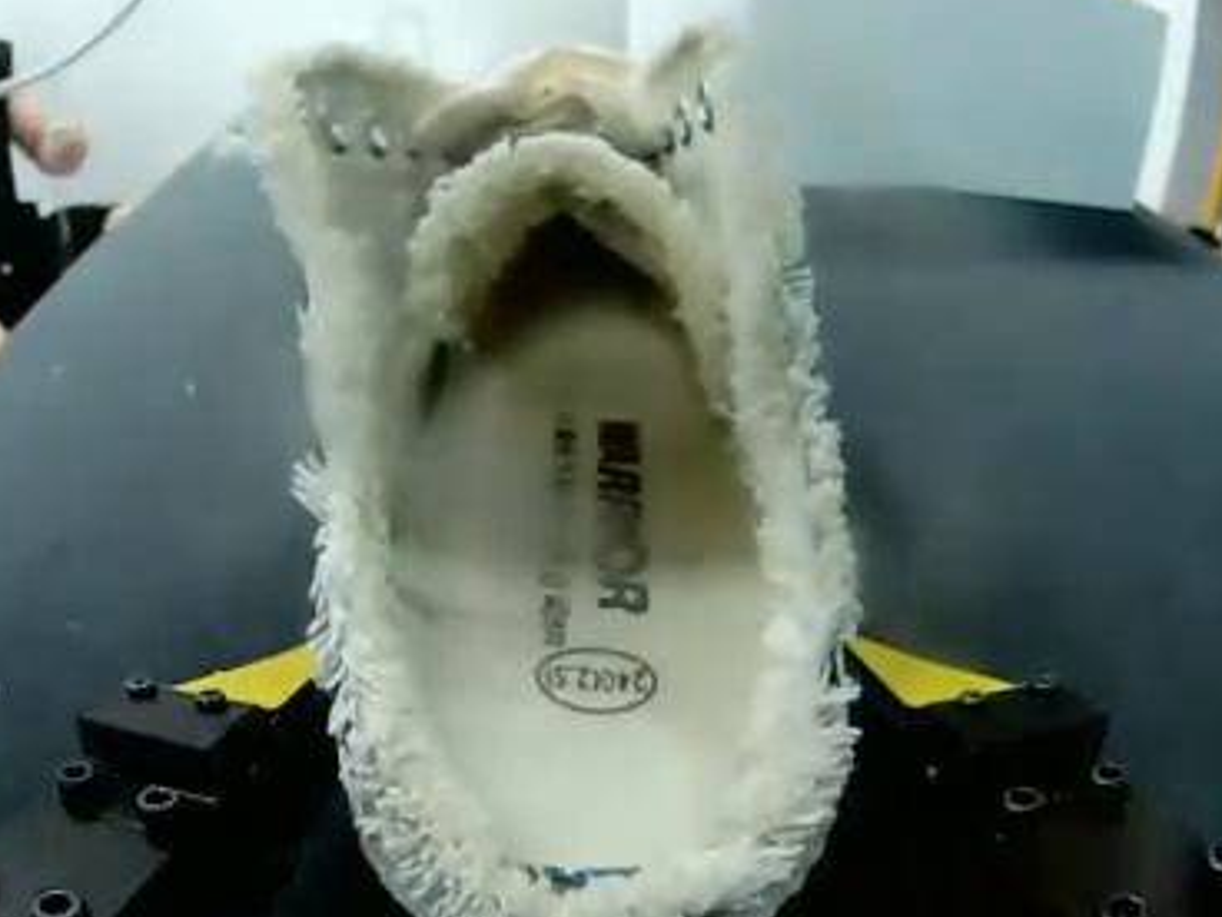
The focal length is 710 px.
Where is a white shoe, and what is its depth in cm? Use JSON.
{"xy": [586, 559], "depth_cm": 11.3}
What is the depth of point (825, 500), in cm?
8.5
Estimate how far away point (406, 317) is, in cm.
11.9
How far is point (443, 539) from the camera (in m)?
0.114
